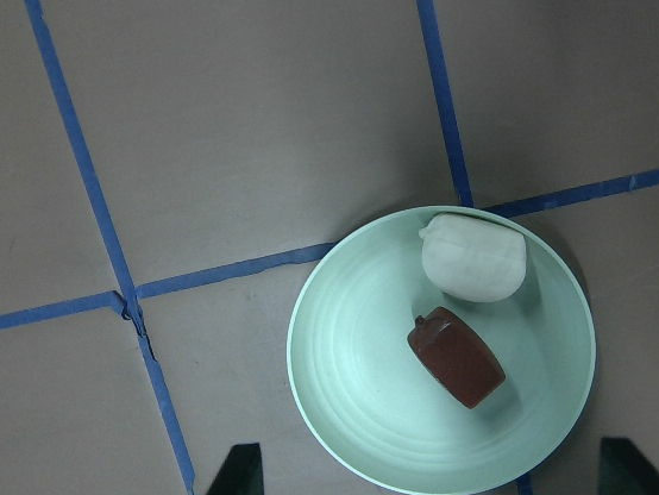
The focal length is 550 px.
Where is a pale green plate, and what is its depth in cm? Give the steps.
Pixel: (387, 420)
Edges: (288, 351), (594, 351)
Size in pixels = 594 - 288 = 306 px
Real size ≈ 19.7 cm
Distance = focal length * real size / size in pixels = 550 * 19.7 / 306 = 35.4 cm
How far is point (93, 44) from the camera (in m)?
0.351
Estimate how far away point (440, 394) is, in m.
0.385
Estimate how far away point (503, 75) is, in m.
0.347
